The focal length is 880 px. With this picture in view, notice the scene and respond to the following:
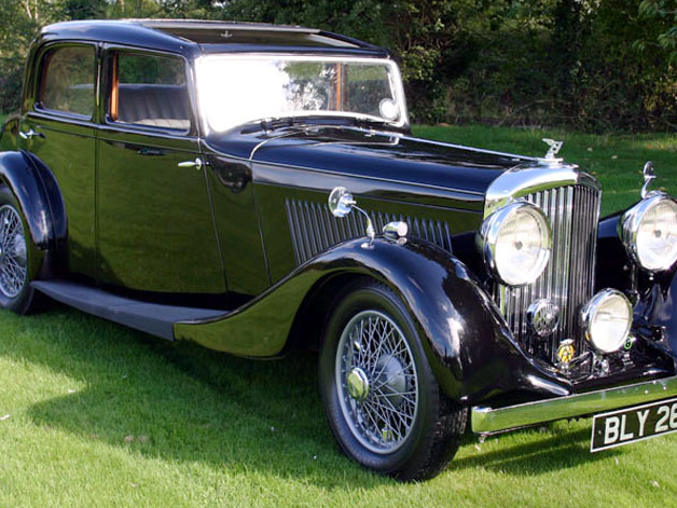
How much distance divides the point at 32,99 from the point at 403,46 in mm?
14817

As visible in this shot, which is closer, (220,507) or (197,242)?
(220,507)

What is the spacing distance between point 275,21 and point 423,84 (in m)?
3.58

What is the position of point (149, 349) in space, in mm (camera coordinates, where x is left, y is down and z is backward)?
(1095, 555, -5169)

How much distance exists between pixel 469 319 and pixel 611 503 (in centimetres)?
91

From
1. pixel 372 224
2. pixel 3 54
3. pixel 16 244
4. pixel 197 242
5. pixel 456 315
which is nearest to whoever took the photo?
pixel 456 315

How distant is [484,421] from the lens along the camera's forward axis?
10.2ft

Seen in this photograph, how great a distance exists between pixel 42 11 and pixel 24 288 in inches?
1015

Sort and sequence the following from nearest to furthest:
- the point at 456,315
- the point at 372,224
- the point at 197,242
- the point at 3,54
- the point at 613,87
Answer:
the point at 456,315, the point at 372,224, the point at 197,242, the point at 613,87, the point at 3,54

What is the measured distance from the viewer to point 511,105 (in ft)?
59.8

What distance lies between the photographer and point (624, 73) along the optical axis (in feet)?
55.1

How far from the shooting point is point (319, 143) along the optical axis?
4.42 metres

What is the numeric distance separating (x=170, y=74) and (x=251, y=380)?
1.71 meters

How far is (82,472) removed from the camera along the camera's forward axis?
3.58 meters

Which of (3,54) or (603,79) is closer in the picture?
(603,79)

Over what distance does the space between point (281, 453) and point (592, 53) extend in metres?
15.2

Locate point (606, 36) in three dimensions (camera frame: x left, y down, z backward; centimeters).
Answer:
(-509, -413, -1658)

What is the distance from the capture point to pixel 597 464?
148 inches

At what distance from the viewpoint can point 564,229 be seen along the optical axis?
150 inches

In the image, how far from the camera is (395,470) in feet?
11.5

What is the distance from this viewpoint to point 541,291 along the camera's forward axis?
3.81 meters

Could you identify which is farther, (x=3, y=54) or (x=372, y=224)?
(x=3, y=54)

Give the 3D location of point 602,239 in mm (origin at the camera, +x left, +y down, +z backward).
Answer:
(-1298, -69, -4323)
